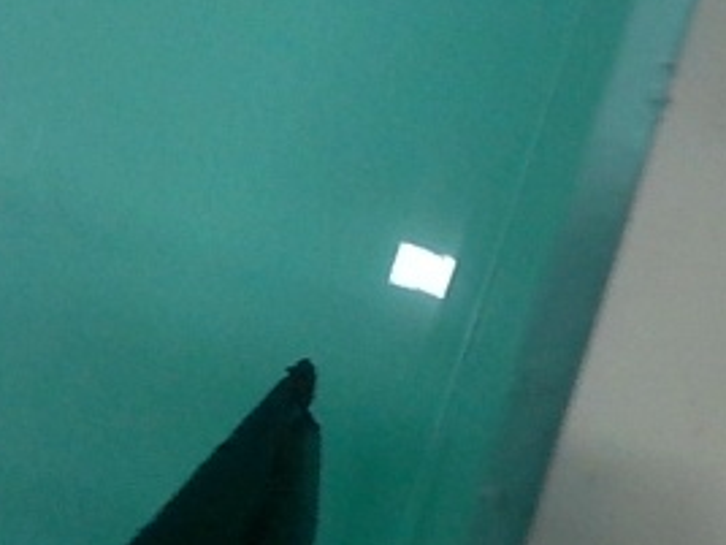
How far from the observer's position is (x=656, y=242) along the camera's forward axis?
16.2cm

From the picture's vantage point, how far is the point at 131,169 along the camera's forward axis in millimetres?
171

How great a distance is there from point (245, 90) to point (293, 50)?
10 millimetres

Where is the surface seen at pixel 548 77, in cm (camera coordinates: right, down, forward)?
(2.9, -3.1, 16.8)

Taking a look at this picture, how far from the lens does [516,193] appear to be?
16.6 centimetres

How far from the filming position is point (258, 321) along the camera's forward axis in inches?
6.56

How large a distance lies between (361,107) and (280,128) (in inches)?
0.52

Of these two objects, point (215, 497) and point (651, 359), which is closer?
point (215, 497)

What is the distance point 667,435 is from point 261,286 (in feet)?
0.211

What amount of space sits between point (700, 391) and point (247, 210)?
2.89 inches

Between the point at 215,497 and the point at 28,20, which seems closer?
the point at 215,497

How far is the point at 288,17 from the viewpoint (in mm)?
172

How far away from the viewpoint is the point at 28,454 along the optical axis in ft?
0.553

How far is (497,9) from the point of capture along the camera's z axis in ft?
0.554

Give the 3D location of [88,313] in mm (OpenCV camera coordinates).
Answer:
(-41, 6, 169)

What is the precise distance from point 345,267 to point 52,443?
0.166 ft

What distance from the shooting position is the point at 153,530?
0.082 meters

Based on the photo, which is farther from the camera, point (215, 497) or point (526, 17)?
point (526, 17)

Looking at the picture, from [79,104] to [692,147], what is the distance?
9.6 centimetres

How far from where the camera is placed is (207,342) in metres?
0.167

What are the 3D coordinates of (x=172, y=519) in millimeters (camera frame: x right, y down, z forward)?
(-14, 18, 83)
